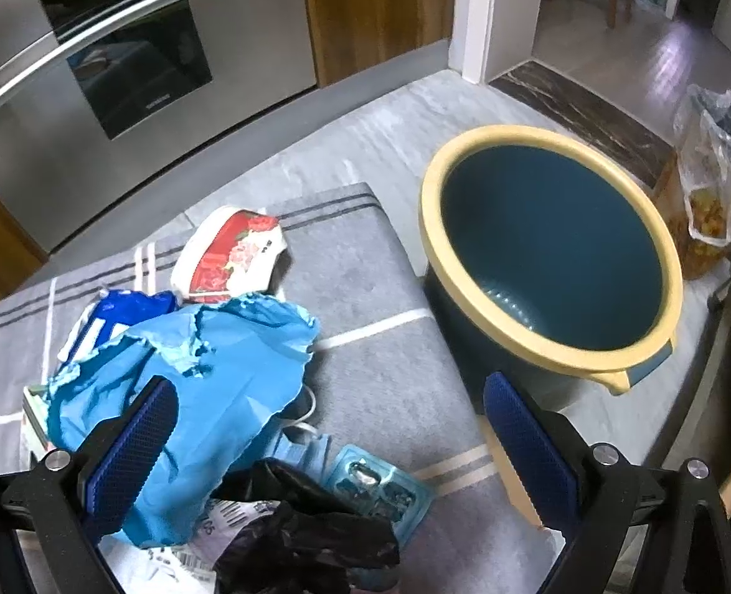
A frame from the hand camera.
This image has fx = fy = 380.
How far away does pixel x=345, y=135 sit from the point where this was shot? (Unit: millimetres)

746 mm.

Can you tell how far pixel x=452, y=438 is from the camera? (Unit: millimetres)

244 mm.

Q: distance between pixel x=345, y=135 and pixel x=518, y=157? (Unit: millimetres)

478 mm.

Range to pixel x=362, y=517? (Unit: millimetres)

143 mm.

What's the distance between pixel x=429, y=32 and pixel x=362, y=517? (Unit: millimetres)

949 mm.

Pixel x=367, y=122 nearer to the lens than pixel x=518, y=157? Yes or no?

No.

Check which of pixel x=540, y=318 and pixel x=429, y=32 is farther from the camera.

Pixel x=429, y=32.

